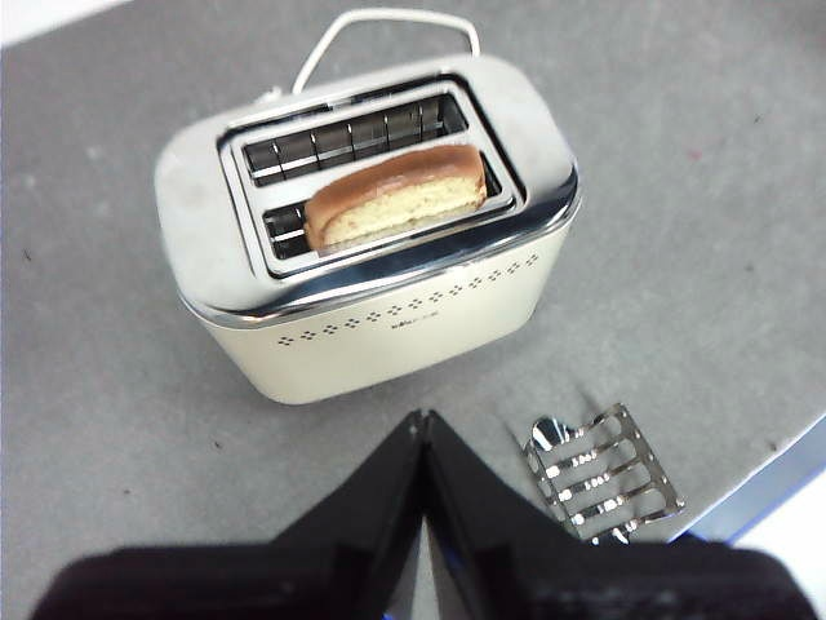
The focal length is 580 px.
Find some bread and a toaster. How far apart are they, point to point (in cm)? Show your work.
Bread: pixel (414, 187), depth ≈ 31.1 cm
Toaster: pixel (323, 323), depth ≈ 33.4 cm
Difference across the image ≈ 9.0 cm
Depth difference = 33.4 - 31.1 = 2.3 cm
Total distance = √(difference across the image² + depth difference²) = √(9.0² + 2.3²) = 9.3 cm
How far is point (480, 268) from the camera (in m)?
0.34
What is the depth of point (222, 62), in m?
0.63
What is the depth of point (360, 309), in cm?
33.2
